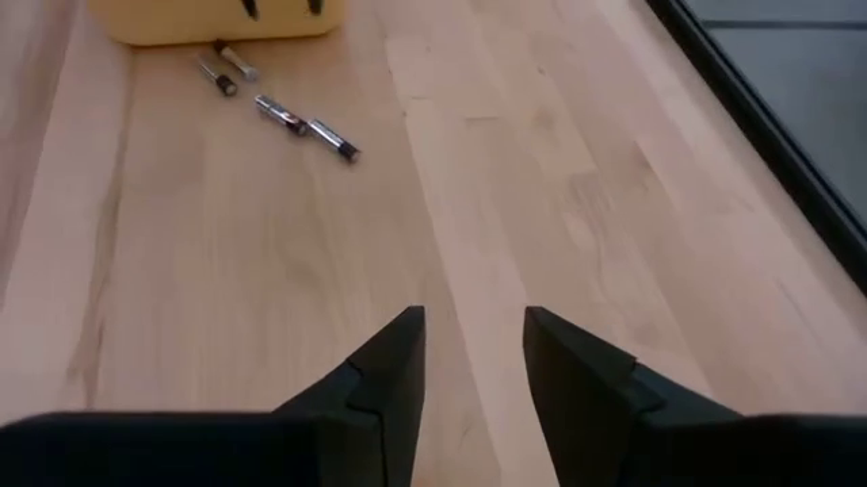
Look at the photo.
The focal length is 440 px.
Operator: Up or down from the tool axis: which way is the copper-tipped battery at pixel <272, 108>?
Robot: up
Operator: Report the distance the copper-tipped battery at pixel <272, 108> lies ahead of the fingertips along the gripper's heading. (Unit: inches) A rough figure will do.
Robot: about 9 in
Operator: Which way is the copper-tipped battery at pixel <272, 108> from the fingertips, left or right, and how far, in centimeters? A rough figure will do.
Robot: left 13 cm
